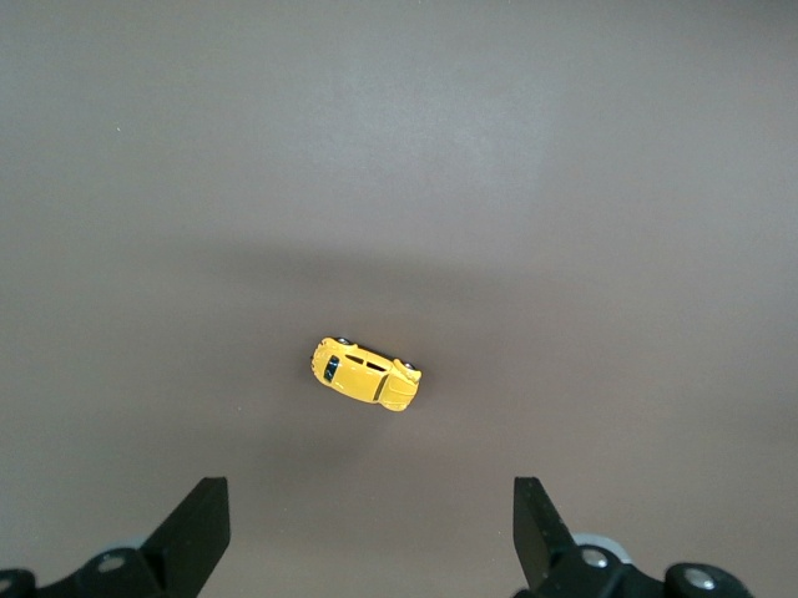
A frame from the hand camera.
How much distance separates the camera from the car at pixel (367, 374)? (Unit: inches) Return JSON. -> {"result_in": 17.6}
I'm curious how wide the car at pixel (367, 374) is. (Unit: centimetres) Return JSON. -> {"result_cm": 4.7}
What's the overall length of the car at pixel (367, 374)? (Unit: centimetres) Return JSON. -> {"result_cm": 10.6}
